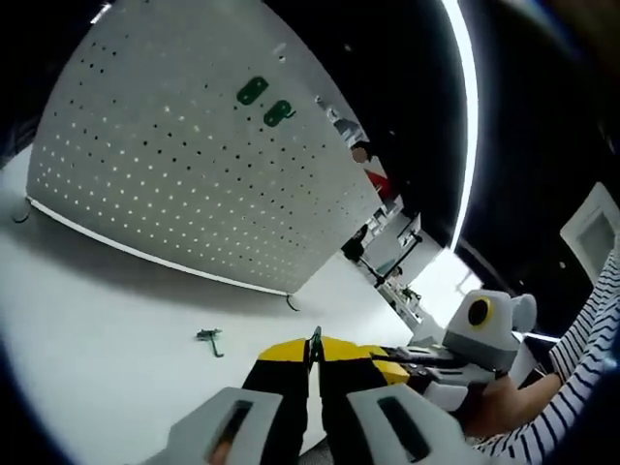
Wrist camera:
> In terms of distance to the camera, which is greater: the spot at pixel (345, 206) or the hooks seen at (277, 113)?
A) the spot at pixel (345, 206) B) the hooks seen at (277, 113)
A)
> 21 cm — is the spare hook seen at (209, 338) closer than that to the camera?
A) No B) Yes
A)
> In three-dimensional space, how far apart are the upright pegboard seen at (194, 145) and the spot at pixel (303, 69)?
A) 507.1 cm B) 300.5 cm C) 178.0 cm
B)
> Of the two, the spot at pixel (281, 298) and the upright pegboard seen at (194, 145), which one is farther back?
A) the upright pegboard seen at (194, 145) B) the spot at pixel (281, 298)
B)
